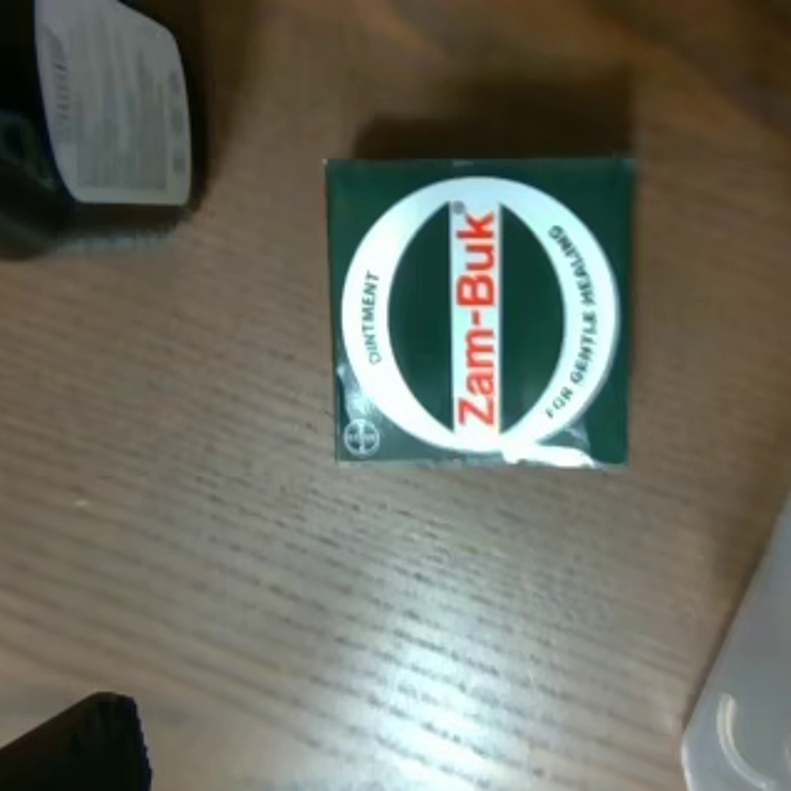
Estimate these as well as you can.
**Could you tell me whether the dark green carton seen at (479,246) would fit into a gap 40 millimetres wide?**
Nope.

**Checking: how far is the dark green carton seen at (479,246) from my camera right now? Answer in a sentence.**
From where the picture was taken, the dark green carton seen at (479,246) is about 6.2 inches away.

